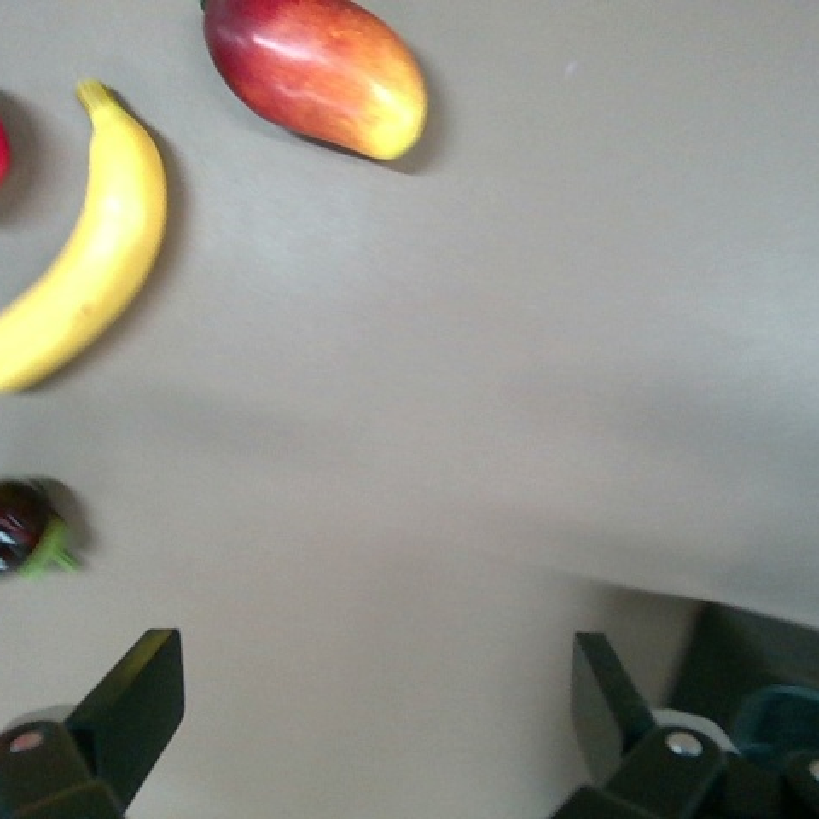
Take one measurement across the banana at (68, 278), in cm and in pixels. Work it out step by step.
Real span ≈ 16.7 cm
Edges: (19, 389), (138, 123)
Apparent span = √((138 - 19)² + (389 - 123)²) = 291 px
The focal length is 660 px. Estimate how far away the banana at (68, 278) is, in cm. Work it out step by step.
Distance from the camera = focal length · real span / apparent span = 660 · 16.7 / 291 = 37.9 cm
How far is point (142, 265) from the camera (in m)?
0.367
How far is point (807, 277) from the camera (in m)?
0.345
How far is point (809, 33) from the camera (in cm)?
32.7
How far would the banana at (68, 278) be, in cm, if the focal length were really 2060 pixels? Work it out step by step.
Distance from the camera = focal length · real span / apparent span = 2060 · 16.7 / 291 = 118.2 cm
